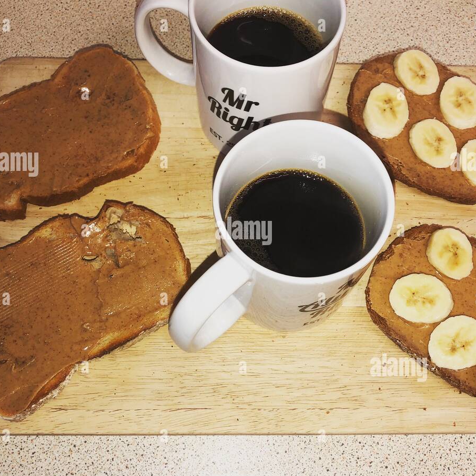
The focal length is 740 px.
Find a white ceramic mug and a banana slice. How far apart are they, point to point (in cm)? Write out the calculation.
White ceramic mug: pixel (257, 280), depth ≈ 31.1 cm
Banana slice: pixel (459, 342), depth ≈ 37.0 cm
Offset across the image ≈ 10.7 cm
Depth offset = 37.0 − 31.1 = 5.9 cm
Total distance = √(offset across the image² + depth offset²) = √(10.7² + 5.9²) = 12.2 cm
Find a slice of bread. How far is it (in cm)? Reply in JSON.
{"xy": [61, 303], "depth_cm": 37.1}
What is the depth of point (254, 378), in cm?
37.2
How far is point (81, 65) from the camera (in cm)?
41.8
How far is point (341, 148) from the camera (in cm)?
33.1
